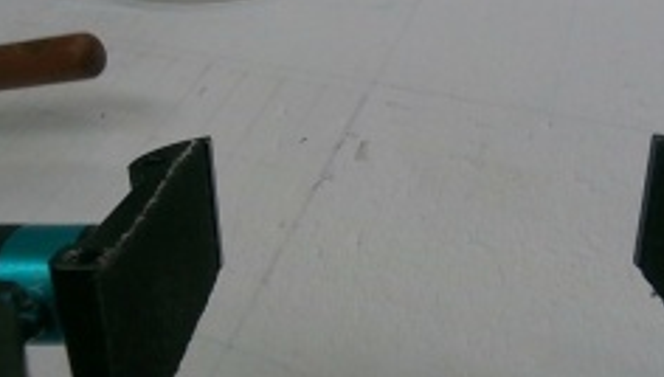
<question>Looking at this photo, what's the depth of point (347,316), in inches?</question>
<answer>7.7 inches</answer>
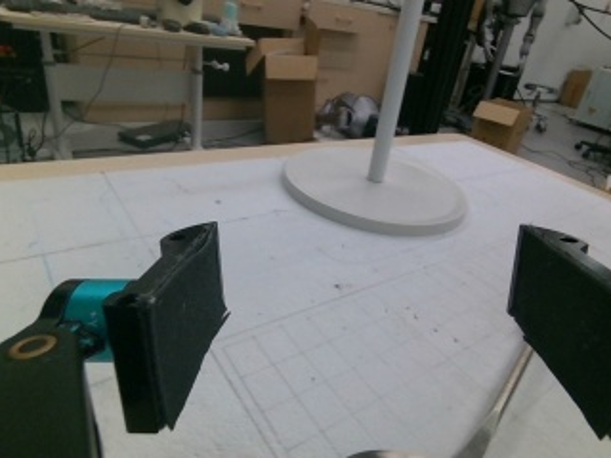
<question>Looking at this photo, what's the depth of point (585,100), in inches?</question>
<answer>159.0 inches</answer>
